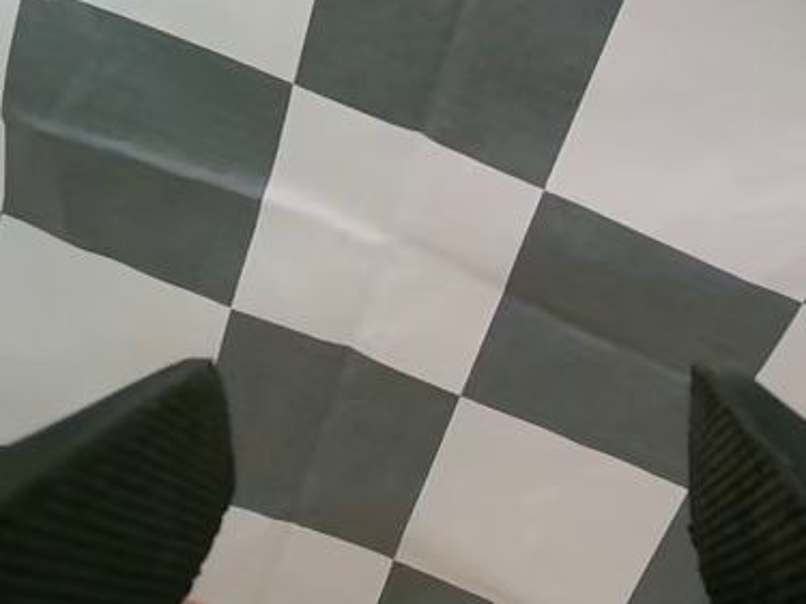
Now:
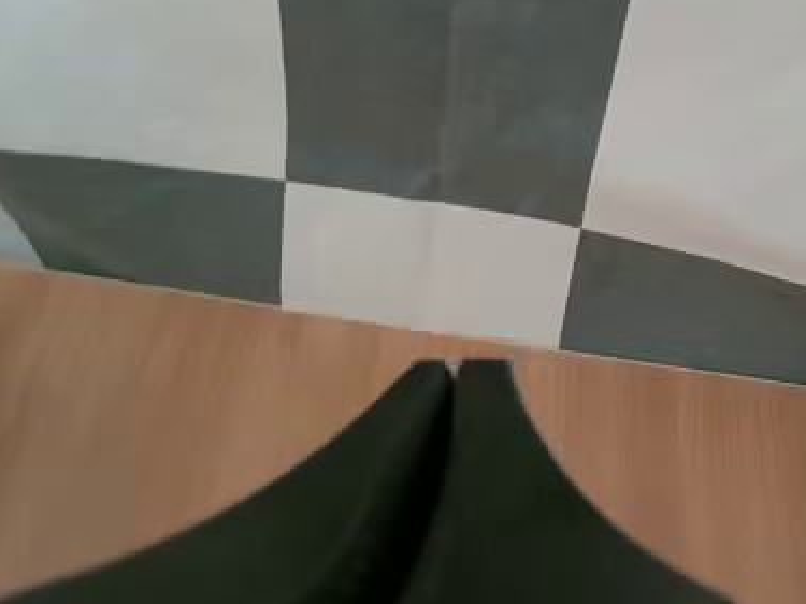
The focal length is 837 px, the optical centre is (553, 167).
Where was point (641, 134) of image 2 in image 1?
[445, 505]
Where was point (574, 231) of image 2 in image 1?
[389, 560]
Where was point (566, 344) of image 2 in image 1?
out of view
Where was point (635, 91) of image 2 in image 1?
[445, 477]
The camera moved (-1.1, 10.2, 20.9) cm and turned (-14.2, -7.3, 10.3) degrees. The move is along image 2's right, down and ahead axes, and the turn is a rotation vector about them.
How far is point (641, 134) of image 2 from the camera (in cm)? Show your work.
In image 1: (445, 505)
Lens distortion: small
Corrected for the turn = (445, 505) rotated by (14.2, 7.3, -10.3) degrees = (596, 285)
Shift in y = 285 - 134 = 151 px
Pixels from centre = 285 - 167 = 118 px
Depth = (focal length × move down - pixels from centre × move ahead) / shift = (837 × 10.2 - 118 × 20.9) / 151 = (8537.4 - 2466.2) / 151 = 6071.2 / 151 = 40.2 cm
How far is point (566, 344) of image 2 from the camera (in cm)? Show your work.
In image 1: out of view, so can't triangulate
Depth by eye ≈ 47.2 cm
